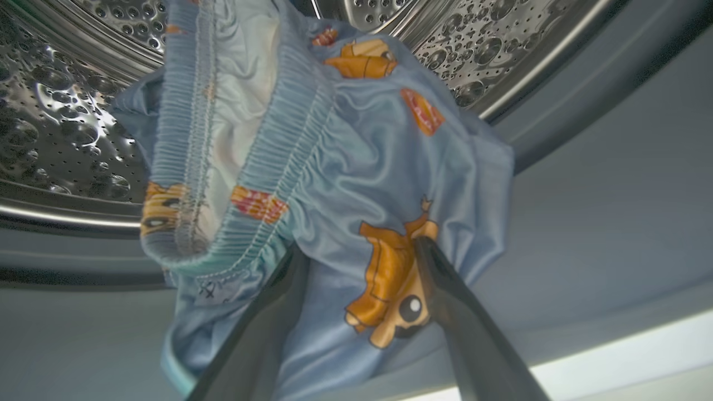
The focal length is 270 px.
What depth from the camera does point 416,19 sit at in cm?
30.2

